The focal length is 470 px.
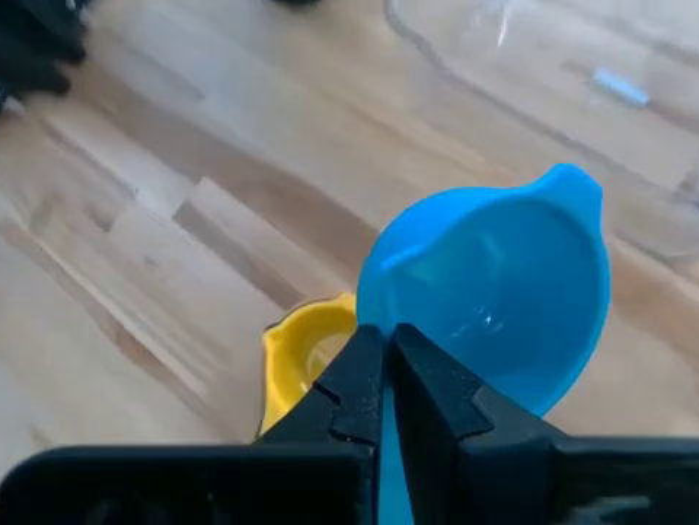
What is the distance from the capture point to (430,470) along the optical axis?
0.236 feet

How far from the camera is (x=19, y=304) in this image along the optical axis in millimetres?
387

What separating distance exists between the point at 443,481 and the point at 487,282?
81 millimetres

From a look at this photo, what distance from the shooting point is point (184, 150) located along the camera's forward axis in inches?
15.48

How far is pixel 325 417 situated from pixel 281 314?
288 millimetres

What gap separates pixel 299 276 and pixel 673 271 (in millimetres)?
252

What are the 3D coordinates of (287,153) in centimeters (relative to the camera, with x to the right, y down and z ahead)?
(-4.9, -8.6, 37.6)

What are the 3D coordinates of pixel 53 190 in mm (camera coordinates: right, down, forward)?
(-261, -63, 408)

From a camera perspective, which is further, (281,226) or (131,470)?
(281,226)

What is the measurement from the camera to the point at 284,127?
0.382m

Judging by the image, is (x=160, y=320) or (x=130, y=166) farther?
(x=130, y=166)

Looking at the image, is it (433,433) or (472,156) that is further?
(472,156)

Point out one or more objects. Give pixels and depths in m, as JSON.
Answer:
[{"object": "teal cup", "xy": [494, 306], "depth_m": 0.141}]

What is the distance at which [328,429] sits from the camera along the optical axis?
0.198ft

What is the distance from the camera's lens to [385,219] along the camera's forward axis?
34.9 centimetres

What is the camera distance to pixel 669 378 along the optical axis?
29.5 cm

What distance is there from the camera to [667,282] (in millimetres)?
307

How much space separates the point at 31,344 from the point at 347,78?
33.6 cm
